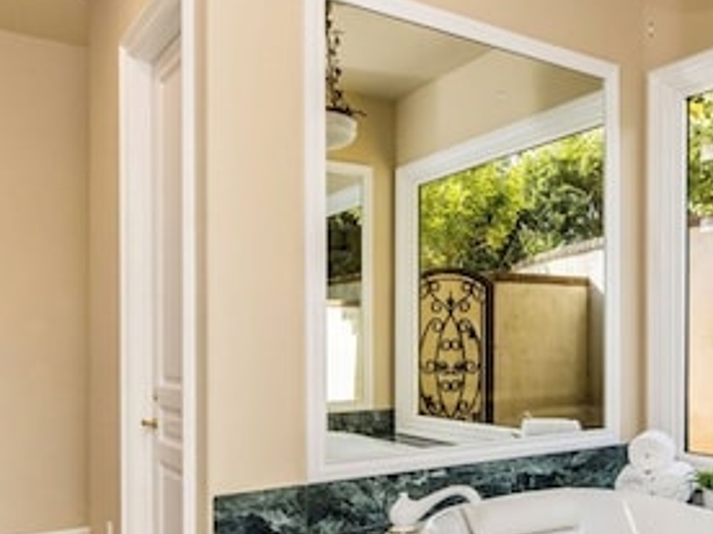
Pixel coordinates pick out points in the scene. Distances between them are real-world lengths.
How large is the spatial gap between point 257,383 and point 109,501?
1536 millimetres

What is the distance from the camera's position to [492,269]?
2825mm

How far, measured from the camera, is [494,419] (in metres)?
2.74

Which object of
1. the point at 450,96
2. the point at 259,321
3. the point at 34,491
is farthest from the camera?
the point at 34,491

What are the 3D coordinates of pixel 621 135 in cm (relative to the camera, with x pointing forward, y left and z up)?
(308, -109, 54)

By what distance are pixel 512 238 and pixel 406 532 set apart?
126 centimetres

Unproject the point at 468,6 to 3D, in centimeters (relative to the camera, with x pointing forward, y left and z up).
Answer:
(274, -41, 90)

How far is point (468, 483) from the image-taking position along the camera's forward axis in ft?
8.45

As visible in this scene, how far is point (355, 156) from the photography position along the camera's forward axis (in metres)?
2.53

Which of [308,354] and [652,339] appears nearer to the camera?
[308,354]

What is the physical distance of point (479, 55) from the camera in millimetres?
2764

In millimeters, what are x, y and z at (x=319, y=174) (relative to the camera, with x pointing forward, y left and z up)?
(2388, 97, 272)

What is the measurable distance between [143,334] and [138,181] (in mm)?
593

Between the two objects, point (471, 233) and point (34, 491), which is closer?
point (471, 233)

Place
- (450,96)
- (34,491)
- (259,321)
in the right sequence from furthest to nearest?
(34,491) > (450,96) > (259,321)

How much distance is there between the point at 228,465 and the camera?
86.2 inches

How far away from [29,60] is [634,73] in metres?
3.16

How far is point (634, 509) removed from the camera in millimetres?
2437

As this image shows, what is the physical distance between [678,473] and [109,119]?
106 inches

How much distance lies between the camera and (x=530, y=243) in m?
2.92

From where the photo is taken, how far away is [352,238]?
250 centimetres

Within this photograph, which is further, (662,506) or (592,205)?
(592,205)

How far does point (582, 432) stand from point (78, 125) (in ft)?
10.7
